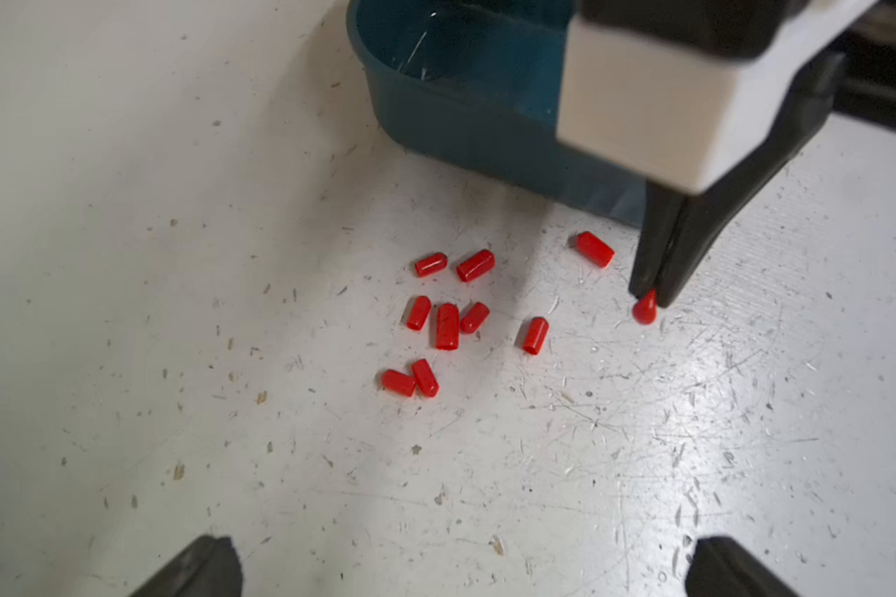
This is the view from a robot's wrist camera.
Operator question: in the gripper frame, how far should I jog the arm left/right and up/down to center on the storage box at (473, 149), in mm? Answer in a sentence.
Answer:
Go 5 mm to the right and 28 mm up.
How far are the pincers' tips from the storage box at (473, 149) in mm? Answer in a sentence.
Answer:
It's 223 mm.
